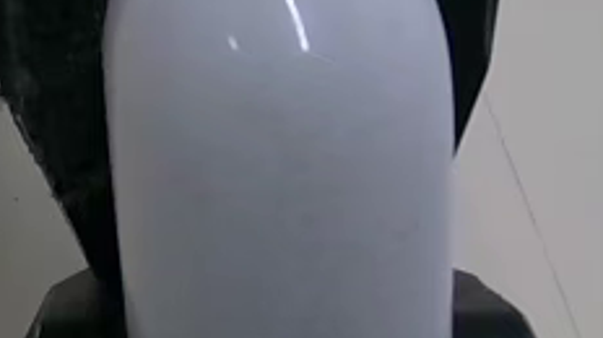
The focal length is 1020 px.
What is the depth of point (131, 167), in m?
0.06
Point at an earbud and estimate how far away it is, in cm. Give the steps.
Position in the image: (276, 40)
Endpoints: (123, 273), (447, 251)
Span in pixels = √((447 − 123)² + (273 − 251)²) = 325 px
True span ≈ 2.0 cm
Distance = focal length × true span / span in pixels = 1020 × 2.0 / 325 = 6.3 cm
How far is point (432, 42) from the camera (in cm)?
6.1
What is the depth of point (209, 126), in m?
0.06
